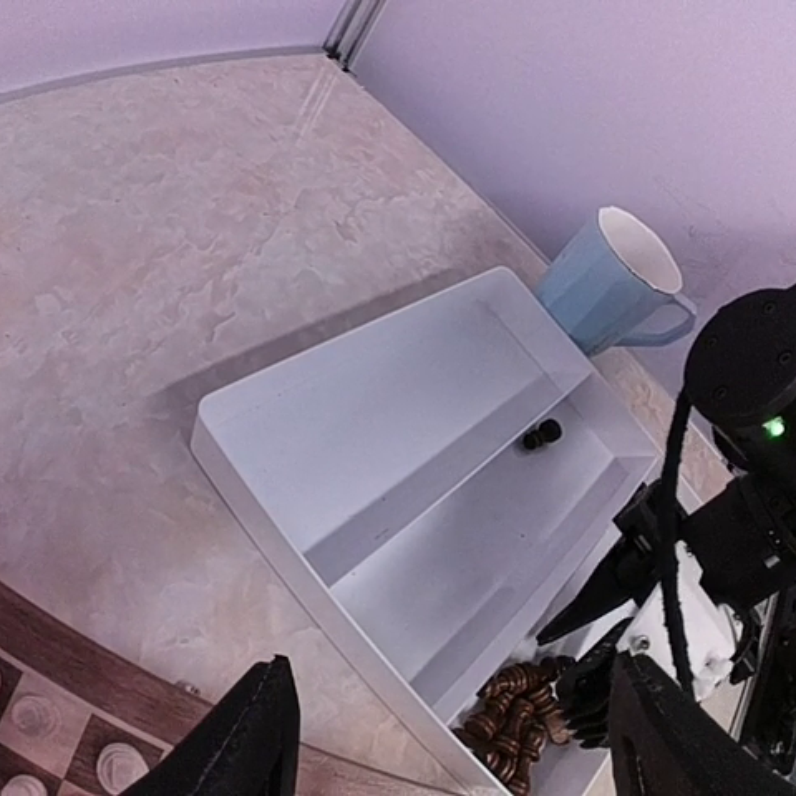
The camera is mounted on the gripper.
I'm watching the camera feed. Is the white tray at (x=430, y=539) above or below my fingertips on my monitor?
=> Above.
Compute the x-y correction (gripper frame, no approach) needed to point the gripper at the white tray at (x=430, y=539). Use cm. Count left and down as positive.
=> 0.8, 12.2
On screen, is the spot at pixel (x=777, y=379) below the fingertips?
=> No.
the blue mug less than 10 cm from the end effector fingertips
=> No.
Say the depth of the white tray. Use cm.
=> 31.7
